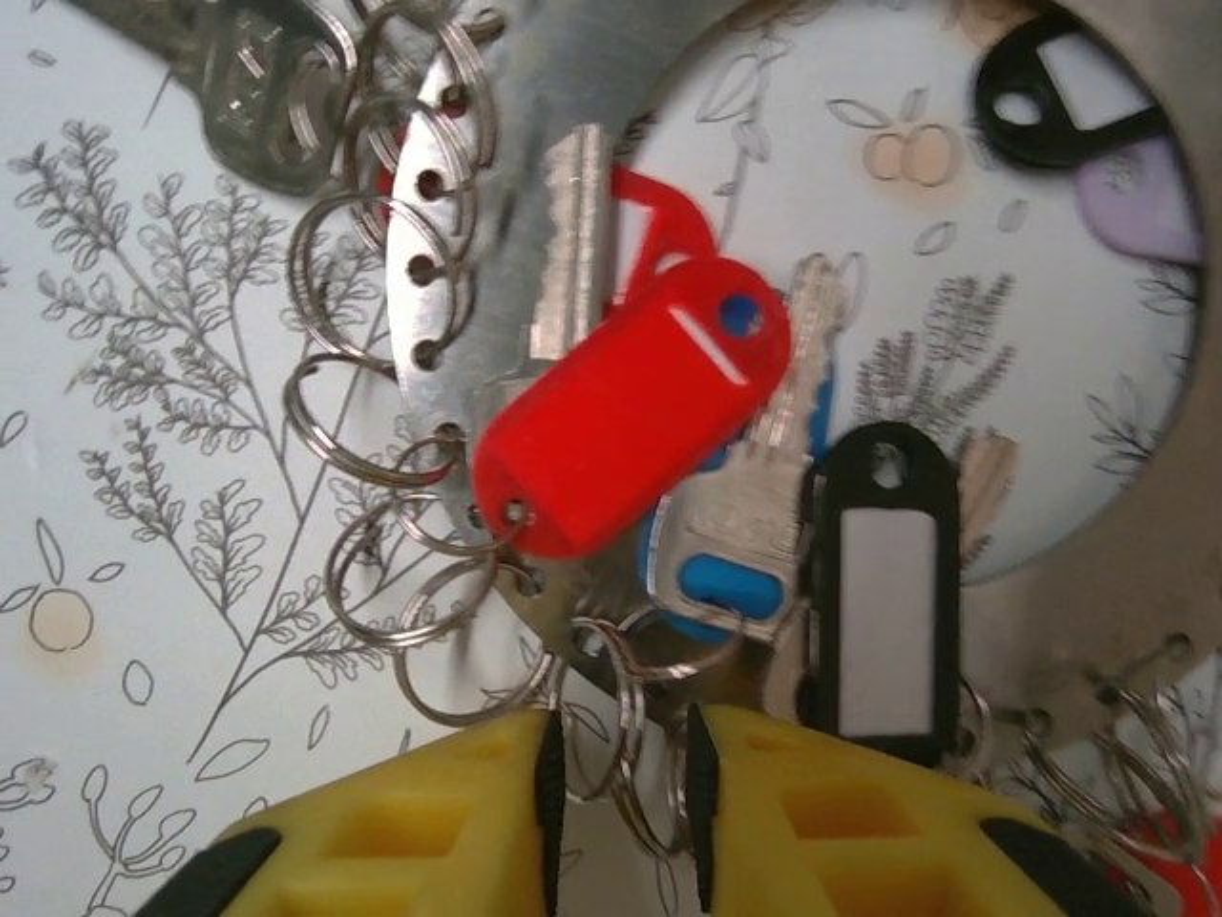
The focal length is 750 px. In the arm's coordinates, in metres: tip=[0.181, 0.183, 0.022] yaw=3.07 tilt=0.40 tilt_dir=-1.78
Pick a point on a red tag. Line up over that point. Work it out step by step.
Red tag: pixel (631, 409)
Spot straight below the gripper: (619, 703)
Offset right in the image ≈ 0.002 m
Offset up in the image ≈ 0.042 m
Image right, in the arm's axes = (cos(yaw), sin(yaw)) = (cos(3.07), sin(3.07)) = (-0.997, 0.072)
Image up, in the arm's axes = (-sin(yaw), cos(yaw)) = (-0.072, -0.997)
Move = offset right · image right + offset up · image up = 0.002 · (-0.997, 0.072) + 0.042 · (-0.072, -0.997) = (-0.005, -0.042) m
Goal = tip + move = (0.181, 0.183) + (-0.005, -0.042) = (0.176, 0.141) m
Distance to move = √((-0.005)² + (-0.042)²) = 0.042 m
Lined up already (within 0.02 m)? 0.042 ≥ 0.02, so no
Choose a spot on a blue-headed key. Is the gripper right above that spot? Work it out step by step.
Blue-headed key: pixel (736, 562)
Spot straight below the gripper: (619, 703)
Offset right in the image ≈ 0.017 m
Offset up in the image ≈ 0.021 m
Image right, in the arm's axes = (cos(yaw), sin(yaw)) = (cos(3.07), sin(3.07)) = (-0.997, 0.072)
Image up, in the arm's axes = (-sin(yaw), cos(yaw)) = (-0.072, -0.997)
Move = offset right · image right + offset up · image up = 0.017 · (-0.997, 0.072) + 0.021 · (-0.072, -0.997) = (-0.018, -0.020) m
Goal = tip + move = (0.181, 0.183) + (-0.018, -0.020) = (0.163, 0.163) m
Distance to move = √((-0.018)² + (-0.020)²) = 0.027 m
Lined up (within 0.02 m)? 0.027 ≥ 0.02, so no
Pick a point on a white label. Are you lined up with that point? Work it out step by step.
White label: pixel (877, 595)
Spot straight below the gripper: (619, 703)
Offset right in the image ≈ 0.035 m
Offset up in the image ≈ 0.017 m
Image right, in the arm's axes = (cos(yaw), sin(yaw)) = (cos(3.07), sin(3.07)) = (-0.997, 0.072)
Image up, in the arm's axes = (-sin(yaw), cos(yaw)) = (-0.072, -0.997)
Move = offset right · image right + offset up · image up = 0.035 · (-0.997, 0.072) + 0.017 · (-0.072, -0.997) = (-0.036, -0.014) m
Goal = tip + move = (0.181, 0.183) + (-0.036, -0.014) = (0.145, 0.169) m
Distance to move = √((-0.036)² + (-0.014)²) = 0.039 m
Lined up (within 0.02 m)? 0.039 ≥ 0.02, so no
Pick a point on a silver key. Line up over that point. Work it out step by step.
Silver key: pixel (251, 98)
Spot straight below the gripper: (619, 703)
Offset right in the image ≈ -0.049 m
Offset up in the image ≈ 0.087 m
Image right, in the arm's axes = (cos(yaw), sin(yaw)) = (cos(3.07), sin(3.07)) = (-0.997, 0.072)
Image up, in the arm's axes = (-sin(yaw), cos(yaw)) = (-0.072, -0.997)
Move = offset right · image right + offset up · image up = -0.049 · (-0.997, 0.072) + 0.087 · (-0.072, -0.997) = (0.043, -0.090) m
Goal = tip + move = (0.181, 0.183) + (0.043, -0.090) = (0.224, 0.093) m
Distance to move = √(0.043² + (-0.090)²) = 0.100 m
Lined up already (within 0.02 m)? 0.100 ≥ 0.02, so no
